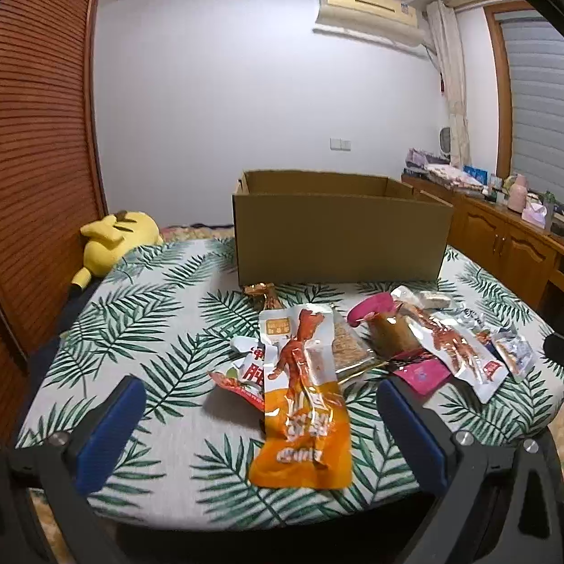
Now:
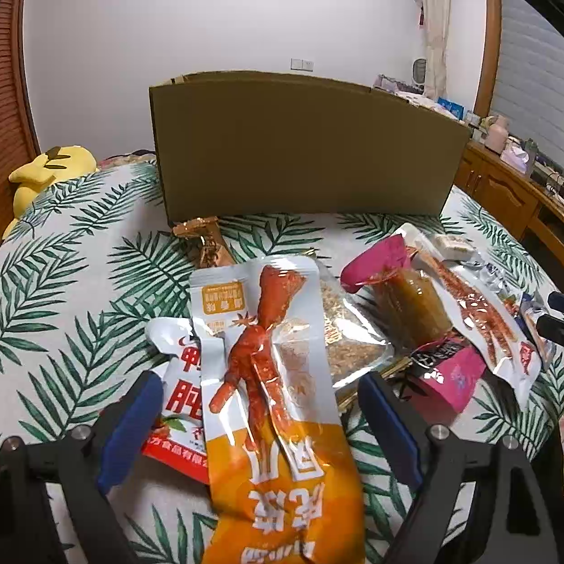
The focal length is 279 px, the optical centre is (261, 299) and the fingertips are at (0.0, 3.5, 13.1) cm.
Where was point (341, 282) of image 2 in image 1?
[347, 320]
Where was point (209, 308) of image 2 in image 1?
[269, 331]
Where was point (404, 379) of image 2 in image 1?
[384, 372]
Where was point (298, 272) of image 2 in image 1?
[321, 313]
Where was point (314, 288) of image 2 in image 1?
[329, 322]
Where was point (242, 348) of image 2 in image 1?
[287, 348]
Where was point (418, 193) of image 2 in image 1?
[414, 264]
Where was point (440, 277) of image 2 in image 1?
[419, 319]
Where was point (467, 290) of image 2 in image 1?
[440, 326]
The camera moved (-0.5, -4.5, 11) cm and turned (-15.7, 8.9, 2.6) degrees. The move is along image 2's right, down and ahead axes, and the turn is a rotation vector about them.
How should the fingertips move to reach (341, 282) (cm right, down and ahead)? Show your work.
Same point in image 1: (347, 320)
Lens distortion: too large to triangulate
Estimated depth ≈ 15.9 cm
Right of the camera = (x - centre x) * depth / focal length = (341 - 261) * 15.9 / 279 = 4.6 cm
Down from the camera = (y - centre y) * depth / focal length = (282 - 299) * 15.9 / 279 = -1.0 cm
From the fingertips = (right, down, depth) - fingertips = (4.6, -1.0, 15.9) - (0.0, 3.5, 13.1) = (4.6, -4.5, 2.8) cm
Between the fingers? no
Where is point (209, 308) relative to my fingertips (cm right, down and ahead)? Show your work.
Same point in image 1: (269, 331)
Lens distortion: small
With the camera's turn undone = (269, 331) rotated by (15.7, -8.9, -2.6) degrees = (225, 254)
Shift in y = 254 - 308 = -54 px
Pixels from centre = 254 - 299 = -45 px
Depth = (focal length * move down - pixels from centre * move ahead) / shift = (279 * (-4.5) - (-45) * 11) / (-54) = (-1255.5 - (-495)) / (-54) = -760.5 / (-54) = 14.1 cm
Right of the camera = (x - centre x) * depth / focal length = (209 - 261) * 14.1 / 279 = -2.6 cm
Down from the camera = (y - centre y) * depth / focal length = (308 - 299) * 14.1 / 279 = 0.5 cm
From the fingertips = (right, down, depth) - fingertips = (-2.6, 0.5, 14.1) - (0.0, 3.5, 13.1) = (-2.6, -3.0, 1.0) cm
Between the fingers? no
